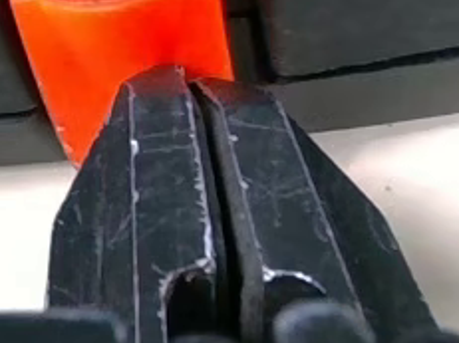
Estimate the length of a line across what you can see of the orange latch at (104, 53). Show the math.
Physical size: about 2.8 cm
Edge pixels: (30, 66), (228, 33)
Size in pixels = sqrt((228 - 30)^2 + (66 - 33)^2) = 201 px
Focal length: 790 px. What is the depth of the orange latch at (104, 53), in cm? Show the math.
Depth = focal length * physical size / size in pixels = 790 * 2.8 / 201 = 11.0 cm
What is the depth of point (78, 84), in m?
0.113
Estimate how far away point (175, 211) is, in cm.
6.9
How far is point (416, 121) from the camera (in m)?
0.133
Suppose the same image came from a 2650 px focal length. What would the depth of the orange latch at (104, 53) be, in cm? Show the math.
Depth = focal length * physical size / size in pixels = 2650 * 2.8 / 201 = 36.9 cm
